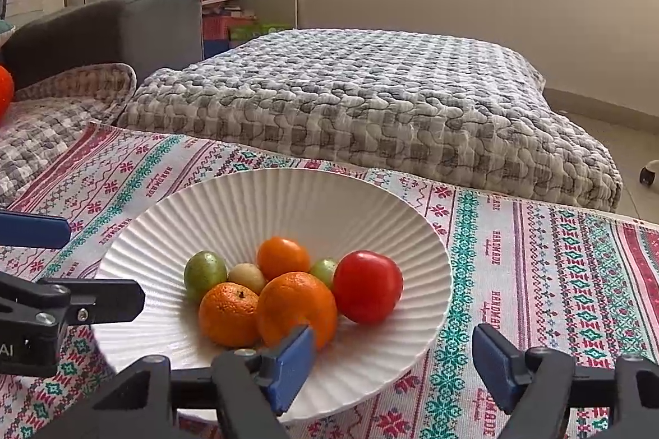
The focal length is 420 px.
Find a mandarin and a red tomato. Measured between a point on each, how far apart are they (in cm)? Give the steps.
Mandarin: pixel (229, 313), depth ≈ 19.9 cm
Red tomato: pixel (367, 285), depth ≈ 20.8 cm
Offset across the image ≈ 7.2 cm
Depth offset = 20.8 - 19.9 = 0.9 cm
Distance = sqrt(offset across the image^2 + depth offset^2) = sqrt(7.2^2 + 0.9^2) = 7.3 cm
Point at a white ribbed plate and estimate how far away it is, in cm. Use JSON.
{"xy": [262, 214], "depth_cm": 28.8}
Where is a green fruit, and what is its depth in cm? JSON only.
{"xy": [204, 271], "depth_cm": 22.2}
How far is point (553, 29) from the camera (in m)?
1.56
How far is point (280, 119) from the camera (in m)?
0.41
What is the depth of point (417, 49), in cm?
62.8
